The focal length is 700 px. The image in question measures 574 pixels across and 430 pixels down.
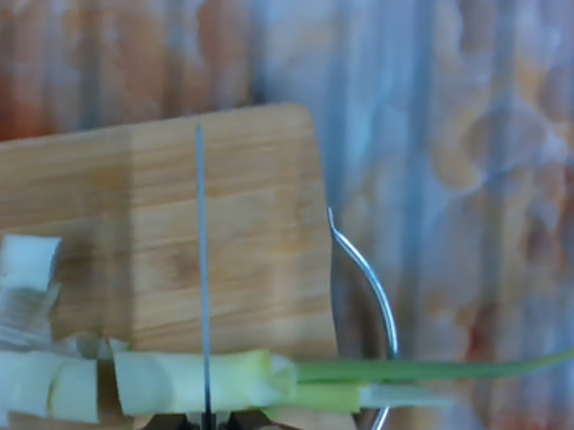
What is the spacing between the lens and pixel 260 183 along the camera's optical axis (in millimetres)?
330

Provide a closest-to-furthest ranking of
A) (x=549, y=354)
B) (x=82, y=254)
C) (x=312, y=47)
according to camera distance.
(x=82, y=254)
(x=312, y=47)
(x=549, y=354)

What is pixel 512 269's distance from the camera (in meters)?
0.37

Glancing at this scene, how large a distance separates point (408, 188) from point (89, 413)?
18.6 cm

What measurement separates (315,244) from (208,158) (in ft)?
0.21

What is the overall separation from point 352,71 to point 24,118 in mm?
160

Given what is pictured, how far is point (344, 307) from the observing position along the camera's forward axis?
35.4cm

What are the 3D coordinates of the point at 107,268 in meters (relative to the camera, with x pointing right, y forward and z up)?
(-0.084, 0.322, -0.025)

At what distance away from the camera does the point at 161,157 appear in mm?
323

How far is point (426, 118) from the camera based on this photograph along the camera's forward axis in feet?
1.17

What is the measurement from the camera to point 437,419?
14.43 inches

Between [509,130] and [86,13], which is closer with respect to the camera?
[86,13]

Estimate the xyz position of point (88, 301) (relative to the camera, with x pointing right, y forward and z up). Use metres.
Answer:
(-0.092, 0.321, -0.040)

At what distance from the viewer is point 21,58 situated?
1.075 feet

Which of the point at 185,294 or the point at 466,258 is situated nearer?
the point at 185,294

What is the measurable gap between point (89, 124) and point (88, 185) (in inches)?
1.32

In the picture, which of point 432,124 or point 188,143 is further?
point 432,124

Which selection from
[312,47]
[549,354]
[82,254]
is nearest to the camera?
[82,254]

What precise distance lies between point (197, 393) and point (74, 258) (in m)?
0.08

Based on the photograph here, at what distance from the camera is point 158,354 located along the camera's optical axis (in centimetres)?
32.2

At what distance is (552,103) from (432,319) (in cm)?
12.1

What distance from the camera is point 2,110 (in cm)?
32.7

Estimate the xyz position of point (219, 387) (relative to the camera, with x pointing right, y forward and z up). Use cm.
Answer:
(-3.0, 31.4, -7.7)
